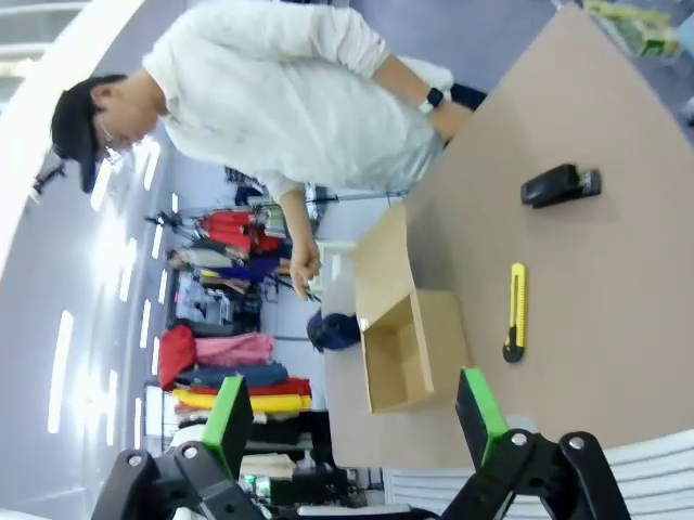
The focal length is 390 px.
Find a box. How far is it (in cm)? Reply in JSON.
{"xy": [427, 343], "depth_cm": 61.7}
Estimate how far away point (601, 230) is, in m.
0.42
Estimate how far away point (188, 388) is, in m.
2.03
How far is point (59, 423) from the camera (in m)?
2.70
